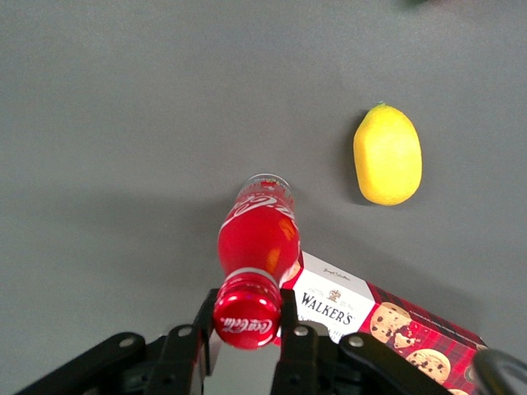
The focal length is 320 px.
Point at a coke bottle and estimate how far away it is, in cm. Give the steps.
Location: (258, 239)
Edges: (220, 259), (293, 264)
Size in the image = sqrt((293 - 220)**2 + (264 - 259)**2) = 73 px
Real size ~ 3.9 cm
Distance = focal length * real size / size in the image = 320 * 3.9 / 73 = 17.1 cm
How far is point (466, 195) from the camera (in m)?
0.30
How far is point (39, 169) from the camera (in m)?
0.30
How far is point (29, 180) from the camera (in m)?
0.30
